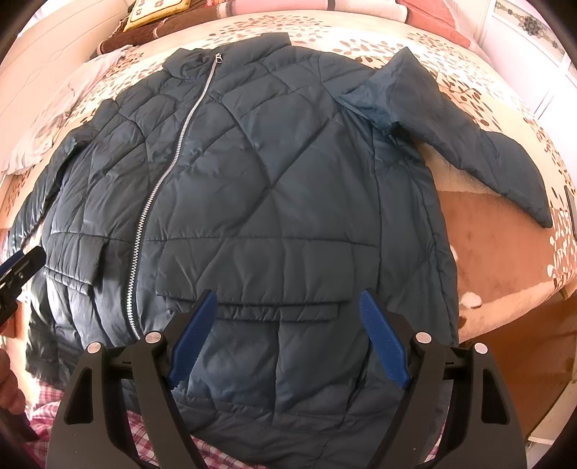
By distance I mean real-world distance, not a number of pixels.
The Euclidean distance from the spot at (x=369, y=98) to the spot at (x=230, y=307) measures 23.5 cm.
The spot at (x=270, y=360) sits 13.1 cm from the camera.
The distance from the camera to the spot at (x=170, y=120) is 23.8 cm.
Comparing the spot at (x=230, y=307) and the spot at (x=469, y=194), the more distant object is the spot at (x=469, y=194).
Seen from the camera, of the spot at (x=363, y=302) and the spot at (x=369, y=98) the further one is the spot at (x=369, y=98).
